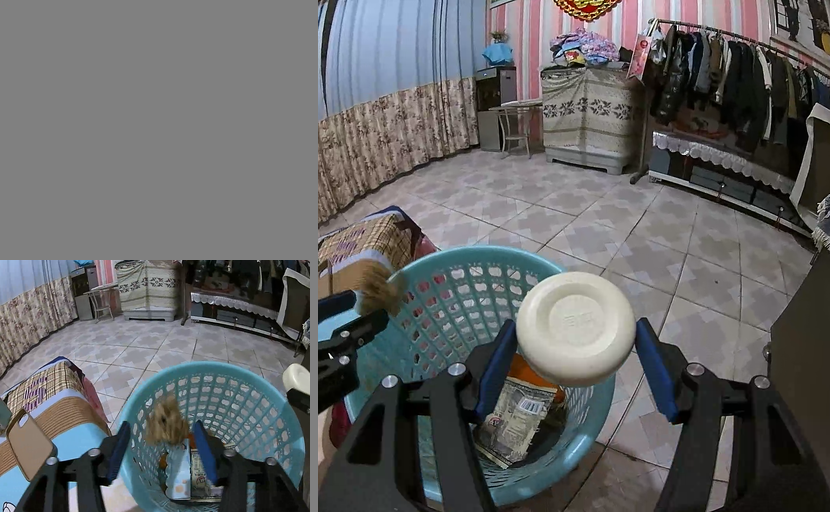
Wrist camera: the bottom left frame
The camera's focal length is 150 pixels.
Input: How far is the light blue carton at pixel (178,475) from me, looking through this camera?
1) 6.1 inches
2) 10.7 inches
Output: 2
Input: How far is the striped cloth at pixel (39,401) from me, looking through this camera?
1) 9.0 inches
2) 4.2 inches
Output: 1
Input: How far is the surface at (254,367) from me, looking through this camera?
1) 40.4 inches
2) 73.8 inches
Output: 1
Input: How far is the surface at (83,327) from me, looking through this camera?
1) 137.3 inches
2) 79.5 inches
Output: 2
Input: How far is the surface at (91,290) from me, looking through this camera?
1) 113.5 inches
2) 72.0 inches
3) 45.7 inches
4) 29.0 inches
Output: 2
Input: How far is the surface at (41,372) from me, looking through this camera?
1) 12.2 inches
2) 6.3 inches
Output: 1
